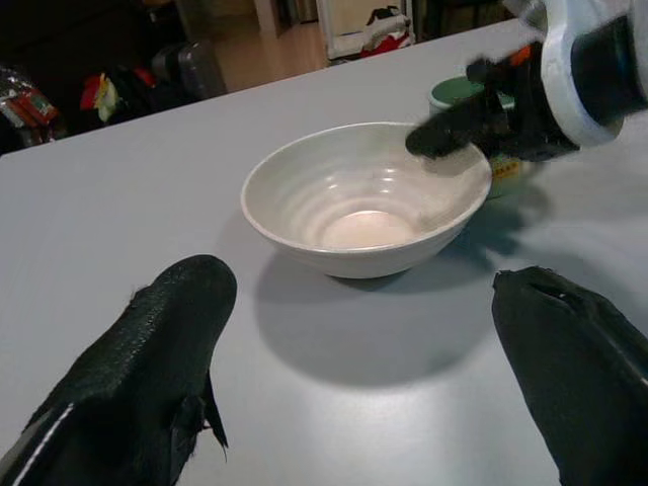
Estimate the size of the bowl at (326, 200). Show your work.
Actual size ≈ 14.5 cm
Endpoints: (241, 200), (484, 200)
Apparent size = 484 − 241 = 243 px
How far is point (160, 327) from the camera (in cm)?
6.8
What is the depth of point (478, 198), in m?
0.229
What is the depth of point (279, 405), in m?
0.226
